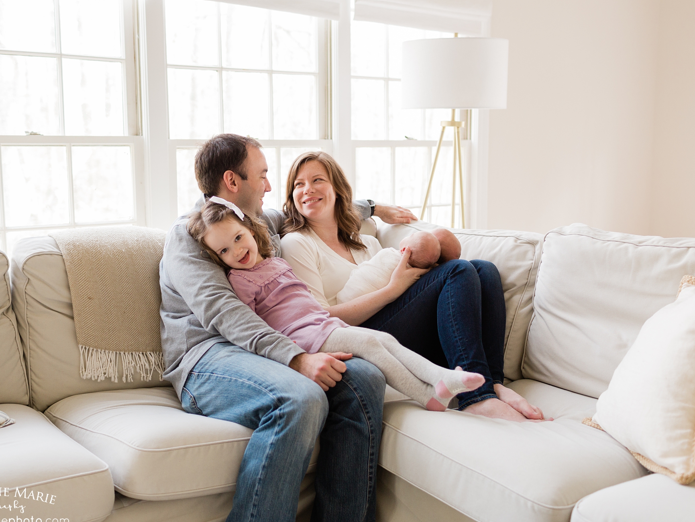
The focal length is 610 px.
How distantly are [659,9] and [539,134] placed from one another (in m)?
1.53

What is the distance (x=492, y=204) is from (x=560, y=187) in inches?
24.9

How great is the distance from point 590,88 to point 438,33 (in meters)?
1.26

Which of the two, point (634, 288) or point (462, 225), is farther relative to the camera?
point (462, 225)

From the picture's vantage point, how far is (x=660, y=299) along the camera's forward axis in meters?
1.70

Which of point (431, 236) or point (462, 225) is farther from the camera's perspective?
point (462, 225)

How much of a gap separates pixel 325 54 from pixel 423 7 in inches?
24.5

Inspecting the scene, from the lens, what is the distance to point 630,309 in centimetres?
175

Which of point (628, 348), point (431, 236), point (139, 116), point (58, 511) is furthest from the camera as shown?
point (139, 116)

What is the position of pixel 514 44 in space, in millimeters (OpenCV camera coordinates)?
(1023, -1326, 3799)

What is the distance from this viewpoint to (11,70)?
2.42 metres

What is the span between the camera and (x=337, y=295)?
6.84 ft

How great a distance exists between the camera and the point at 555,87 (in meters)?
4.06

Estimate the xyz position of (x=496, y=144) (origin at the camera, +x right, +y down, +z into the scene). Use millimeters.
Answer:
(928, -724, 3864)

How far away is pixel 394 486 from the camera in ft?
5.56

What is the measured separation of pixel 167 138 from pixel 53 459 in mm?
1680

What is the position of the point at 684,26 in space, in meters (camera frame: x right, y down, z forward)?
(2.41, -1.68, 4.50)

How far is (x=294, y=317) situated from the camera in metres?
1.81

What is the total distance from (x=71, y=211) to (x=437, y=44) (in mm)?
1782

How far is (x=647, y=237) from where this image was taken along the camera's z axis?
1.87 meters

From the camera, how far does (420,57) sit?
286 centimetres

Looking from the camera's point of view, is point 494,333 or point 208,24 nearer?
point 494,333

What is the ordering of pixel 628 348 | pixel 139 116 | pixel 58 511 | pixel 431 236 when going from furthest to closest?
pixel 139 116 → pixel 431 236 → pixel 628 348 → pixel 58 511
